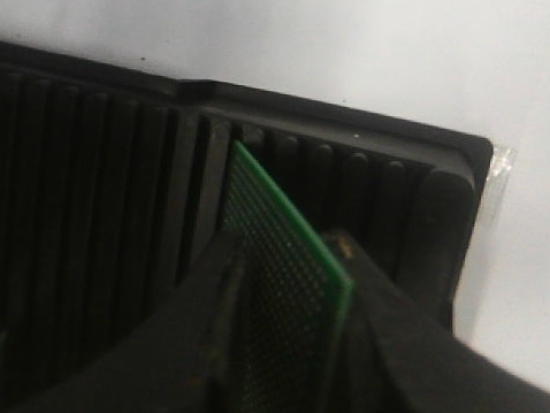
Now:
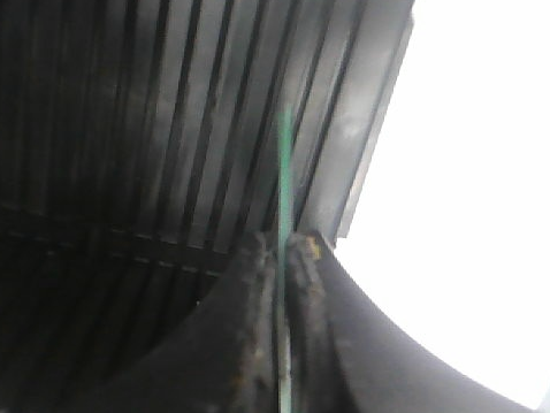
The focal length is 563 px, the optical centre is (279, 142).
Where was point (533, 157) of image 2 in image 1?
out of view
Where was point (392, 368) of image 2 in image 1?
on the gripper
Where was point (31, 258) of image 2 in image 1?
out of view
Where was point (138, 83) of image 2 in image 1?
hidden
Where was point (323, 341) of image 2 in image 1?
on the gripper
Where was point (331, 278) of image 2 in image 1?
on the gripper
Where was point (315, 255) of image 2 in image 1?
on the gripper
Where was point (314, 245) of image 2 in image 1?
on the gripper
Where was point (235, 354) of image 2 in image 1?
on the gripper
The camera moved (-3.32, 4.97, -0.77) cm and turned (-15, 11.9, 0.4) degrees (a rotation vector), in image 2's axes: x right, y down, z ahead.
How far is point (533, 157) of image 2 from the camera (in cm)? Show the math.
Match in image 1: out of view, so can't triangulate
Depth: about 21.7 cm
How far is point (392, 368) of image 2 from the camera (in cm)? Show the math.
Match in image 1: it moves with the camera, so can't triangulate
Depth: about 6.6 cm
